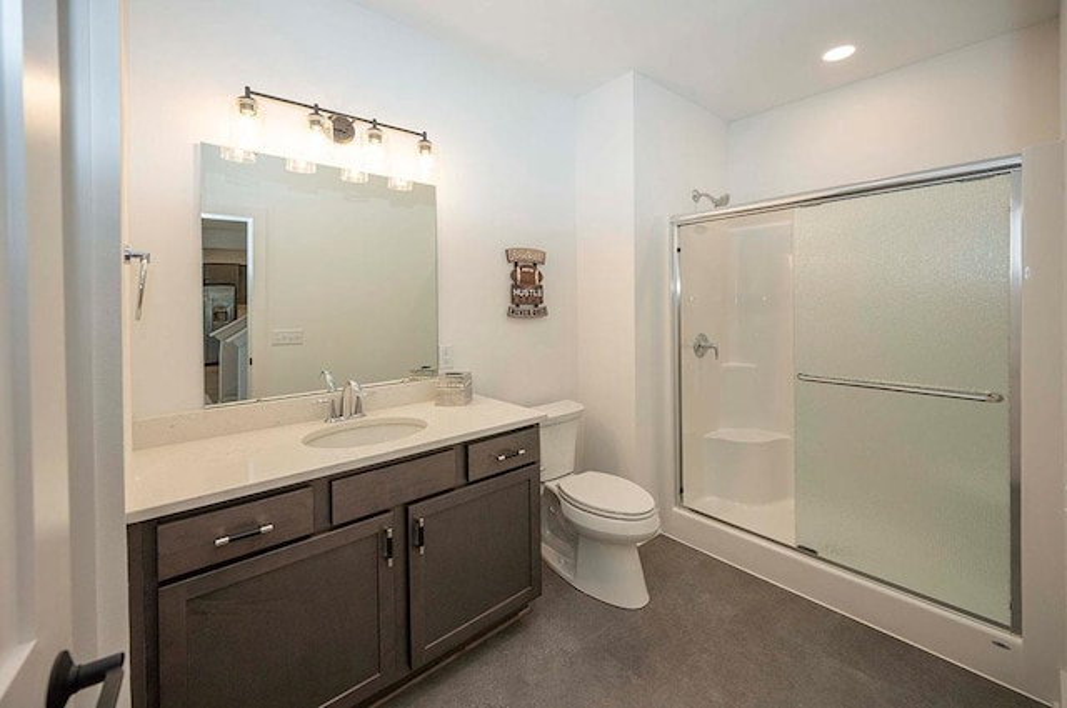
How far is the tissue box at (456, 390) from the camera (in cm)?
205.1
